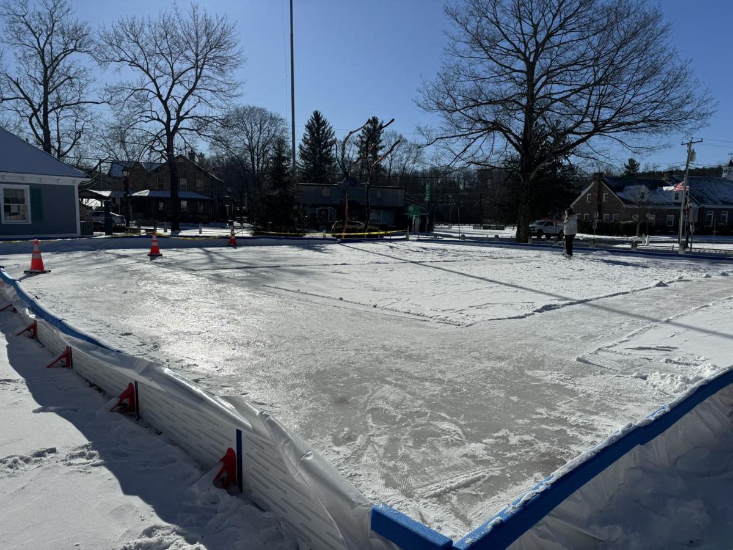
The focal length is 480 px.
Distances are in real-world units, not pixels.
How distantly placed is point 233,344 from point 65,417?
1792 mm

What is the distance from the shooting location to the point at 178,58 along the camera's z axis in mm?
29375

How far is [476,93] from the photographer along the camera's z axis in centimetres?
2550

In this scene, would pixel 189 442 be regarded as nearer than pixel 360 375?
Yes

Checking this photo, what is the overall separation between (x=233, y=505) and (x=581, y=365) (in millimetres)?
3438

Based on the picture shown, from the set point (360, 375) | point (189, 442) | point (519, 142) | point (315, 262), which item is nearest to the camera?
point (189, 442)

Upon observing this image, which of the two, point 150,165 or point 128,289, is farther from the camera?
point 150,165

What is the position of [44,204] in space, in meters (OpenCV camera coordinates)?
(-15.04, -3.30, 22.53)

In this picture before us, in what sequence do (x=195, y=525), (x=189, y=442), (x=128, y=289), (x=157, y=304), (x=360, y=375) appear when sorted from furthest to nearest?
(x=128, y=289) → (x=157, y=304) → (x=360, y=375) → (x=189, y=442) → (x=195, y=525)

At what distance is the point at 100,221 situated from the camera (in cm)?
3562

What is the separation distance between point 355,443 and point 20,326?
5.67 metres

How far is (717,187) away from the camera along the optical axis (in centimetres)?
5256

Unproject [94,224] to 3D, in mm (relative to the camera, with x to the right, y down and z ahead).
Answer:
(-18161, -3363, 32156)

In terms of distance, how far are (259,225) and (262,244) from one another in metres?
7.95

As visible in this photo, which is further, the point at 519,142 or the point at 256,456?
the point at 519,142

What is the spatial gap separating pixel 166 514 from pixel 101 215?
45.2m

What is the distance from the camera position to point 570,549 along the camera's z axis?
6.98ft

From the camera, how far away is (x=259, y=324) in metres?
6.09

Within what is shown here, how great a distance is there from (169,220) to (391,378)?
51.3m

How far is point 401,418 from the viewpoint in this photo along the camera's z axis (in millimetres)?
3359

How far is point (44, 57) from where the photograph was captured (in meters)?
32.7

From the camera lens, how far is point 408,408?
354cm

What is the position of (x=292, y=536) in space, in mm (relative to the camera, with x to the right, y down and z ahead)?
(-353, 1247, 2295)
